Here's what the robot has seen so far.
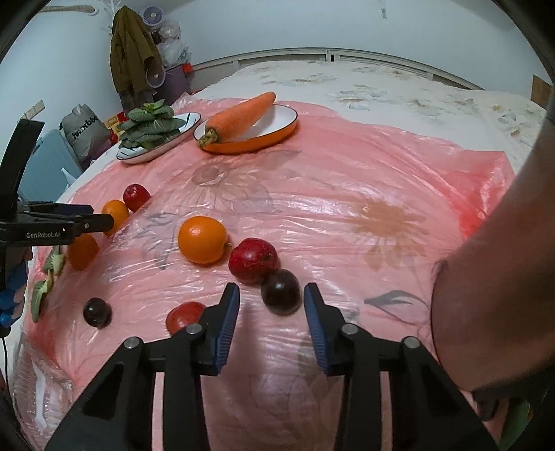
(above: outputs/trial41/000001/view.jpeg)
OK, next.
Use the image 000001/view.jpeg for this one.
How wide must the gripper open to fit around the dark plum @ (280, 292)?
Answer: 1.0 inches
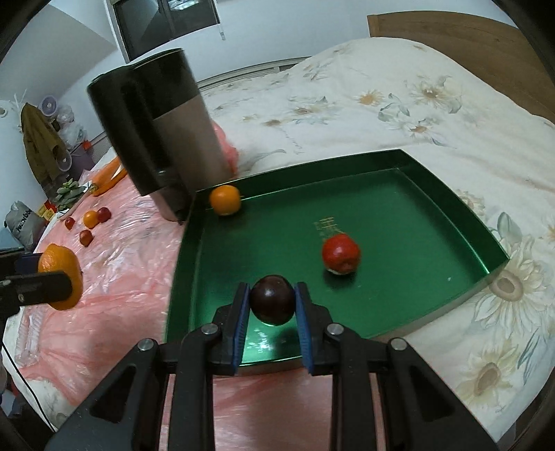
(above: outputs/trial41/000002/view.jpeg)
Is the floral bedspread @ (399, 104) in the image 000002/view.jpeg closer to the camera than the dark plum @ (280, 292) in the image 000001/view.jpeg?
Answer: No
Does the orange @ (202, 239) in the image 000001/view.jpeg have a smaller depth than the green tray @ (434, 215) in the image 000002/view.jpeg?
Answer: Yes
